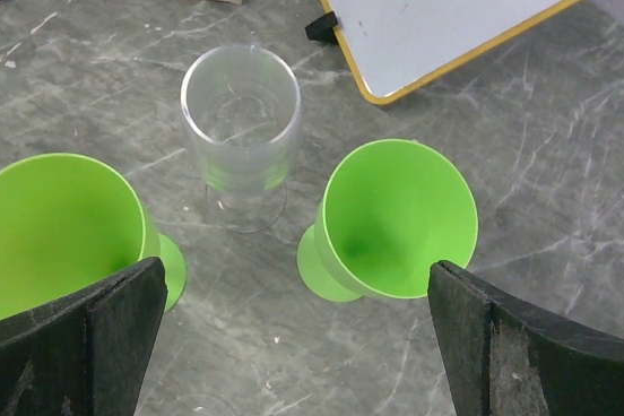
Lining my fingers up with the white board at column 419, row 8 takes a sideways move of 93 mm to the right.
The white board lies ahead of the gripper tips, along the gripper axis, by 293 mm.
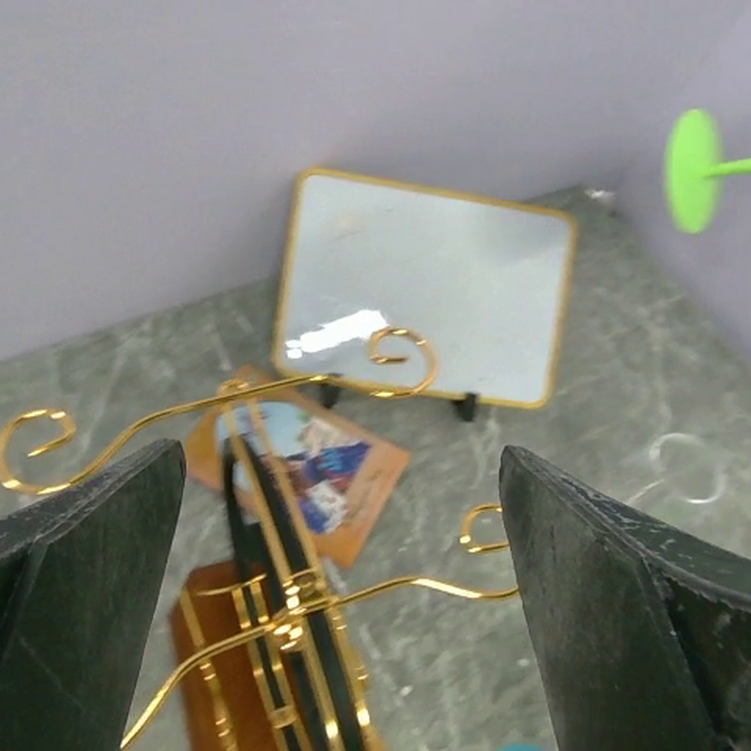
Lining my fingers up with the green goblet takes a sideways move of 210 mm to the right.
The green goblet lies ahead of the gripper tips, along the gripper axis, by 267 mm.
